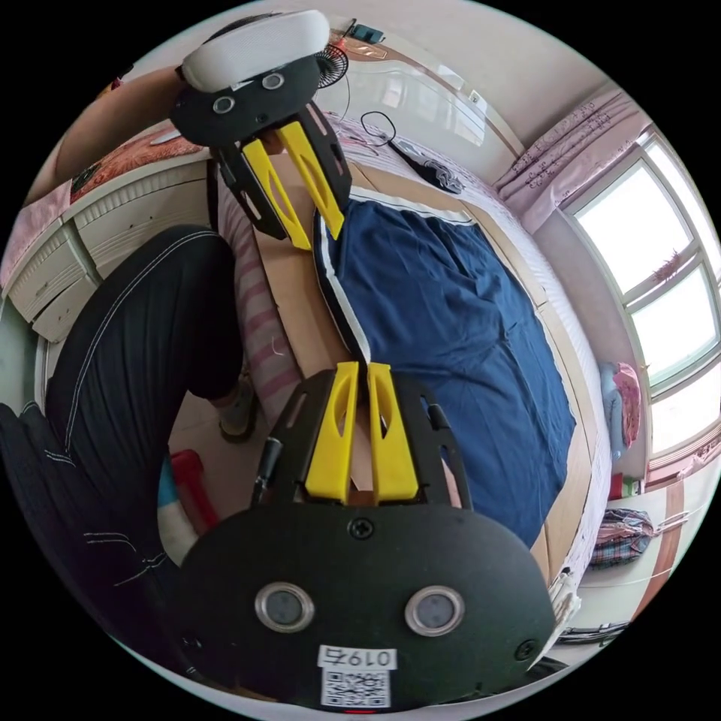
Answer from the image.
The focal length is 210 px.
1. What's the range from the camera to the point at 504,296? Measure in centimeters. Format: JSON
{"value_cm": 49.3}
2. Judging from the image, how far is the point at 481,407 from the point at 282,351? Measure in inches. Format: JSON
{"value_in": 12.3}
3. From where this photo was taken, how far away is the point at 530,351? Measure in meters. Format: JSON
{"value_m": 0.465}
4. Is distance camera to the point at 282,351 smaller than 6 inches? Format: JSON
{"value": false}
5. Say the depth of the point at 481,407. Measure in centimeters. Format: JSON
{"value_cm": 30.8}
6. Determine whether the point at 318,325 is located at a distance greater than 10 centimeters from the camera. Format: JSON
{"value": true}
